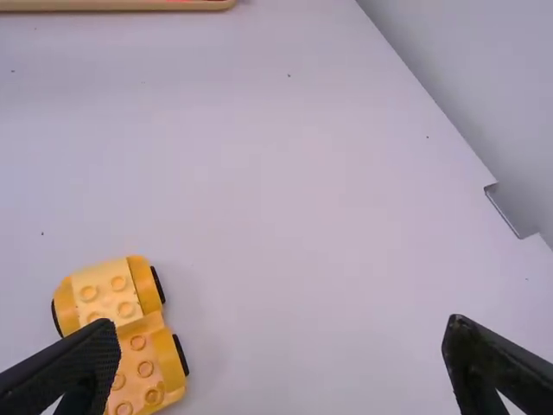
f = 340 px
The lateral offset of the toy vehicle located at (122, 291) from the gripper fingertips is 91 mm to the left.
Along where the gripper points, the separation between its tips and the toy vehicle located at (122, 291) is 84 mm.
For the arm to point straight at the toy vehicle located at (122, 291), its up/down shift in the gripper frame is 54 mm down.
